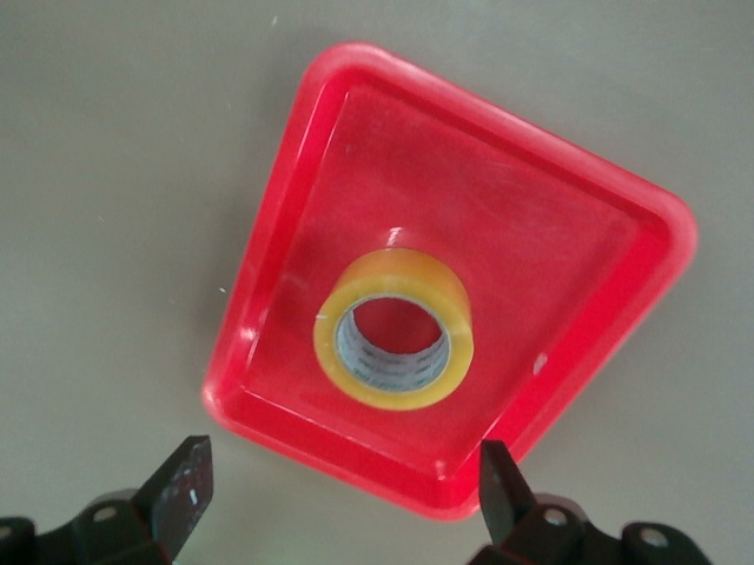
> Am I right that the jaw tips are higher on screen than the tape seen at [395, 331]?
No.
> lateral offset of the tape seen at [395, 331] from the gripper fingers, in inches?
Looks like 1.0 in right.
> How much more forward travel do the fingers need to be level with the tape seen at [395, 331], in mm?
The tape seen at [395, 331]: 209 mm.
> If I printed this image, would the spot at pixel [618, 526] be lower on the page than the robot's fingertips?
Yes.
